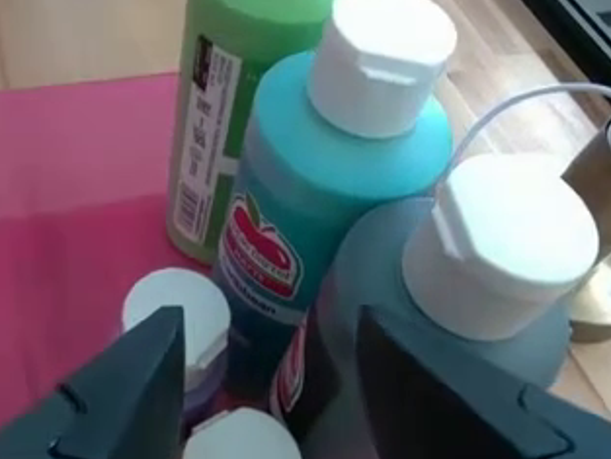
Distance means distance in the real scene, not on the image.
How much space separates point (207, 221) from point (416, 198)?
121 millimetres

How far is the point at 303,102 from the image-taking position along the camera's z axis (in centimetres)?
15.0

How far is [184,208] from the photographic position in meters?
0.250

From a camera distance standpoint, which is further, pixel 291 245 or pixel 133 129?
pixel 133 129

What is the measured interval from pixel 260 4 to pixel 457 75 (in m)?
0.253

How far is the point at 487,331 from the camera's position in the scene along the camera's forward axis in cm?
11.4

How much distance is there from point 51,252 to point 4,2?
0.174 m

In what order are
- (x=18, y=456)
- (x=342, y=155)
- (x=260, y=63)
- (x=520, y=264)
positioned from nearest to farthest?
(x=18, y=456) → (x=520, y=264) → (x=342, y=155) → (x=260, y=63)

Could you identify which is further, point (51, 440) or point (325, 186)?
point (325, 186)

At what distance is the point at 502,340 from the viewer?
0.388 feet

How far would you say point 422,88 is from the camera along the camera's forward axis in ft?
0.438

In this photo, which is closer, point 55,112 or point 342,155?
point 342,155

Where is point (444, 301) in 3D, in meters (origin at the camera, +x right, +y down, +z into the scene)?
(0.023, 0.012, 0.113)

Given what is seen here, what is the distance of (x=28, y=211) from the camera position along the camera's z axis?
0.886ft

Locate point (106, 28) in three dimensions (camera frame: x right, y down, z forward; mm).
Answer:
(-114, -115, 353)

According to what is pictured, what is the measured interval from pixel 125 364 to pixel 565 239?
0.073 m

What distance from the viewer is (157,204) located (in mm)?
292

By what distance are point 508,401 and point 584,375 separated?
248 mm

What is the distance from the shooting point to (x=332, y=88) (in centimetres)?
13.8

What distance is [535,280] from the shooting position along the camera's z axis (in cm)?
10.3

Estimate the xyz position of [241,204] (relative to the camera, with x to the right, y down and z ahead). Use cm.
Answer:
(-1.8, -0.7, 16.9)

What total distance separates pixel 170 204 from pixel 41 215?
0.063 metres

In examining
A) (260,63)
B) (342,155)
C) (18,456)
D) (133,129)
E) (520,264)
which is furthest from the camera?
(133,129)
